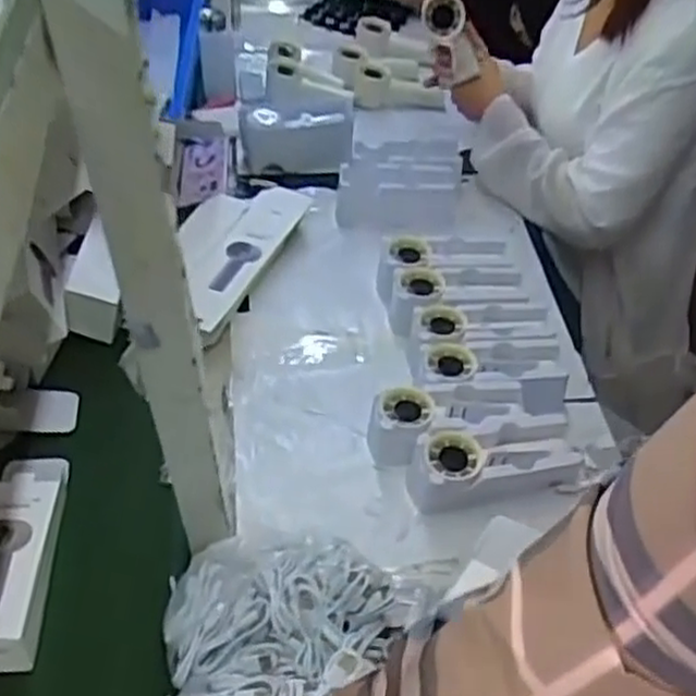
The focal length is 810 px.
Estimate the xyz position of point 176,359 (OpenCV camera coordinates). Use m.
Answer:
(-0.122, 0.010, 0.588)

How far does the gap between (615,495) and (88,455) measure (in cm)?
73.7

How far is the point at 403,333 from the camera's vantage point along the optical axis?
0.950m

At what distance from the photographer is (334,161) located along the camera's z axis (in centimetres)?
127.0

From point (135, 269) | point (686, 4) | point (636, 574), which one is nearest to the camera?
point (636, 574)

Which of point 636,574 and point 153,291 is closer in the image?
point 636,574

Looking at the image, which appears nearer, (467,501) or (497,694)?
(497,694)

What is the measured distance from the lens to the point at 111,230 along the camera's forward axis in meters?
0.521

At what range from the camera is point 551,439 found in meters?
0.797

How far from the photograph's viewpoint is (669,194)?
1076 mm

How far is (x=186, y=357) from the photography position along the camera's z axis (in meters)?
0.588

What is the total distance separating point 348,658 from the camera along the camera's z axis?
600 mm

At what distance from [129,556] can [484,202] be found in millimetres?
694

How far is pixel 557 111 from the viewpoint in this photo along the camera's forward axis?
1154 millimetres

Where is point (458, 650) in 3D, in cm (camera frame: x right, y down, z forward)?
(3.8, 10.3, 26.3)

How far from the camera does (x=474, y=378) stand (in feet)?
2.832

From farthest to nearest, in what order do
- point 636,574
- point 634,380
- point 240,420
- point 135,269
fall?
point 634,380 > point 240,420 > point 135,269 > point 636,574

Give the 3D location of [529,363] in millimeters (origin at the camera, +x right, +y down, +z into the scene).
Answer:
(198, 18, 877)

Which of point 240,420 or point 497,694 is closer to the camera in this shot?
point 497,694

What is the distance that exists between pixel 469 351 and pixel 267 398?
0.229 metres

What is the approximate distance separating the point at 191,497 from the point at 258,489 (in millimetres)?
123

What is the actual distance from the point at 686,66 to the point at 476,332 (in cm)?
40.3

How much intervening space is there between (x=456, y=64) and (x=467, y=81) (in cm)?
2.7
